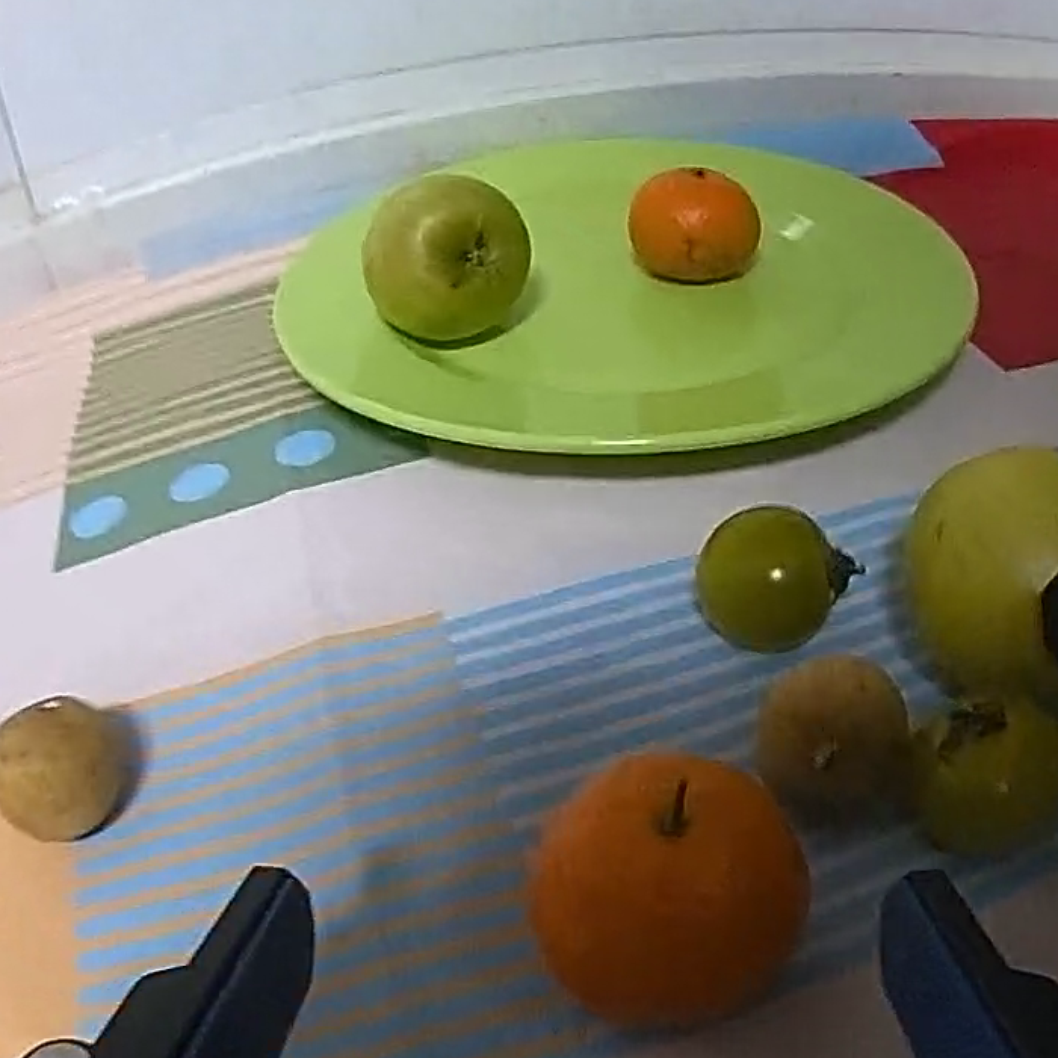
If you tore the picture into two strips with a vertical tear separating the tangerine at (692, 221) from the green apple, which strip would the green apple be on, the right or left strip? Left
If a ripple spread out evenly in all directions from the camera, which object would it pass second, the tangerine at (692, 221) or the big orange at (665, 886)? The tangerine
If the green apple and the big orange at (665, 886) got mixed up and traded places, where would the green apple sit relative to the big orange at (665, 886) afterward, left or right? Right
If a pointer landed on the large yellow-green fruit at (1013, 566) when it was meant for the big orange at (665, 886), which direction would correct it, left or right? Left
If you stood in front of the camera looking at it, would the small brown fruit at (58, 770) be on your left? No
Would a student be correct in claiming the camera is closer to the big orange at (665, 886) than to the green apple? Yes
